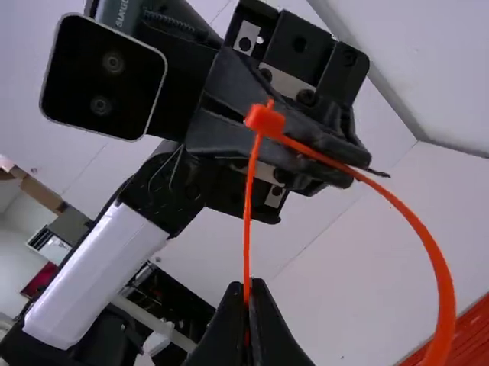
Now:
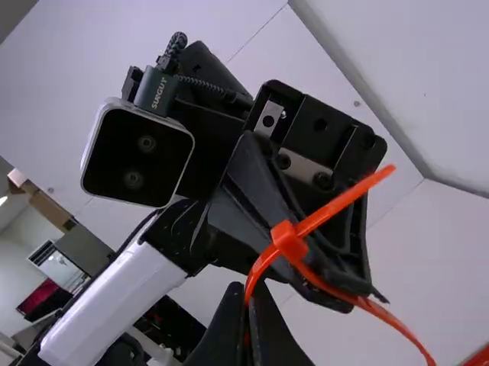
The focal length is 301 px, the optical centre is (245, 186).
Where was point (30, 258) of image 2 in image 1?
[30, 244]
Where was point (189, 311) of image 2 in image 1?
[186, 285]
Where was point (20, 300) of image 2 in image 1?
[23, 284]
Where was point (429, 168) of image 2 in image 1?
[422, 130]
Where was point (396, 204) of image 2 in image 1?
[389, 169]
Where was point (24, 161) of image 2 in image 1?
[1, 141]
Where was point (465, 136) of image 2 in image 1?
[460, 91]
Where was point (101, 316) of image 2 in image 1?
[79, 291]
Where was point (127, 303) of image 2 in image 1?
[104, 276]
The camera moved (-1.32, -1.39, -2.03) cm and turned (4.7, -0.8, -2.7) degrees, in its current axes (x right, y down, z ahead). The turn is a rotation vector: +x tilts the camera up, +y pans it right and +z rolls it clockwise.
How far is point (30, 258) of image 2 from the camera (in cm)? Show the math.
Match in image 1: (30, 244)
Lens distortion: small
Without the rotation = (30, 244) rotated by (-4.7, 0.8, 2.7) degrees = (29, 259)
Shift in x = 29 - 30 = -1 px, too small to triangulate
Depth ≈ 509.9 cm
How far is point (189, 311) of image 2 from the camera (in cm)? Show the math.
Match in image 1: (186, 285)
Lens distortion: small
Without the rotation = (186, 285) rotated by (-4.7, 0.8, 2.7) degrees = (183, 310)
Shift in x = 183 - 189 = -6 px, too small to triangulate
Depth ≈ 89.1 cm
